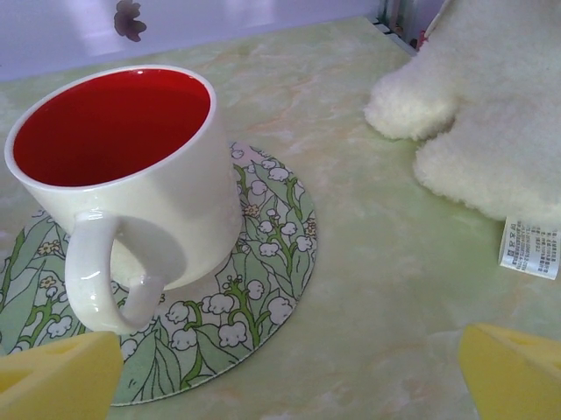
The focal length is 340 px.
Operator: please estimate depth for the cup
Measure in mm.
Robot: approx. 184 mm
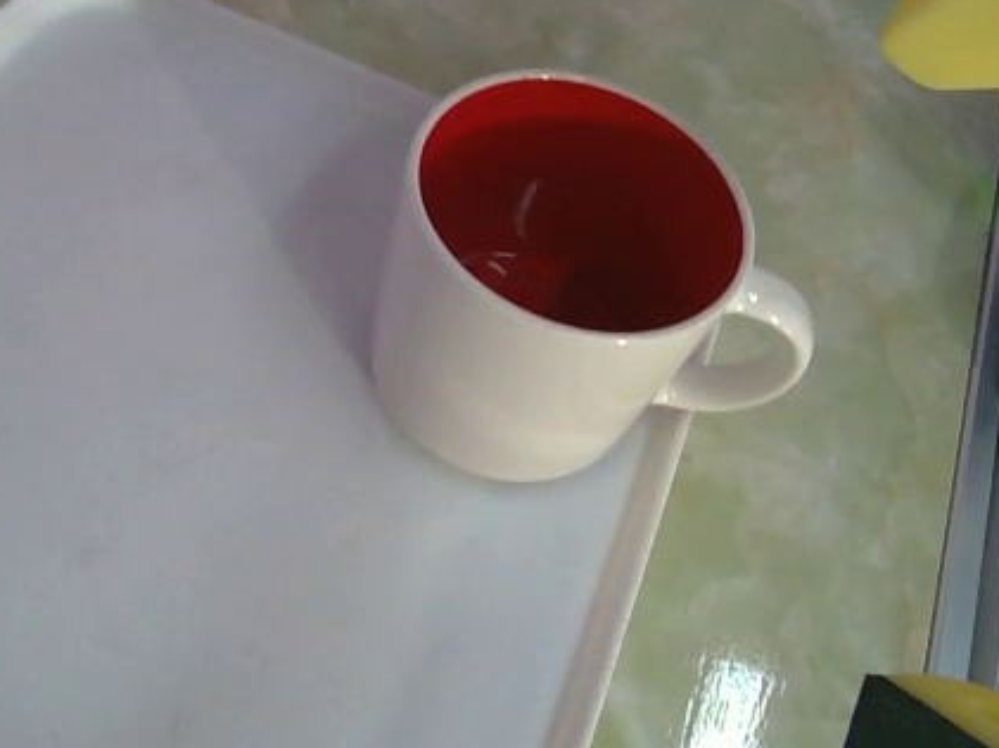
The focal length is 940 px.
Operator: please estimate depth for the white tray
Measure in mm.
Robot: approx. 259 mm
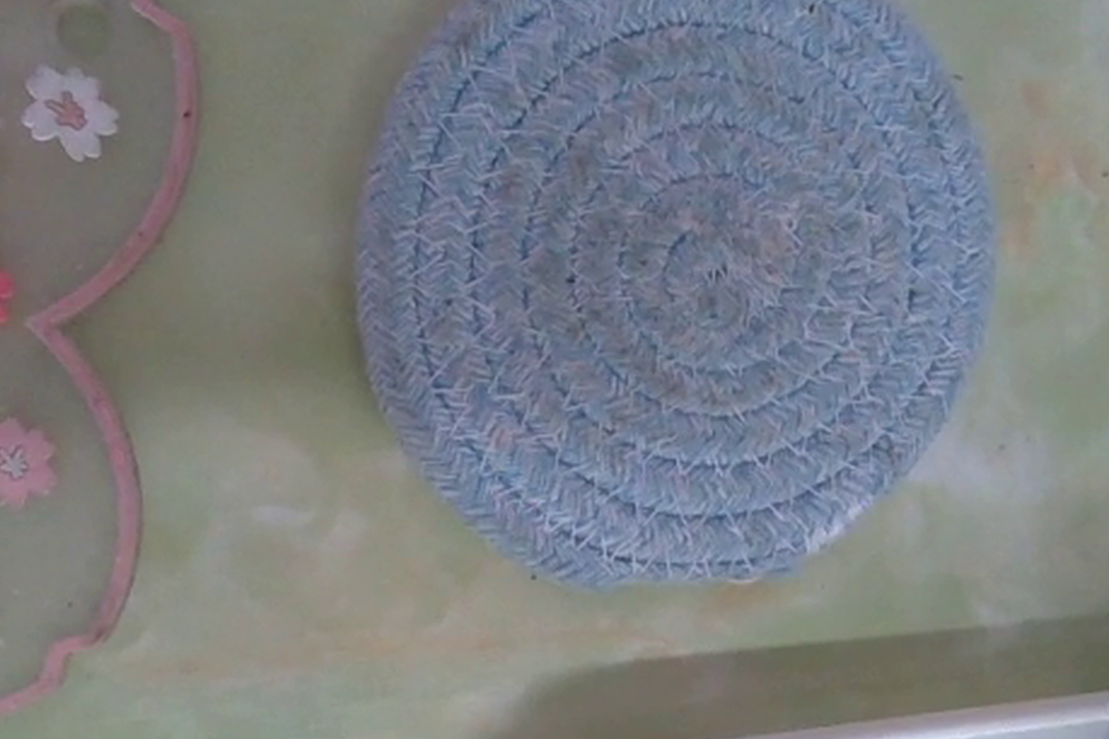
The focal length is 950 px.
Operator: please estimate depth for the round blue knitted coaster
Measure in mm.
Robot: approx. 148 mm
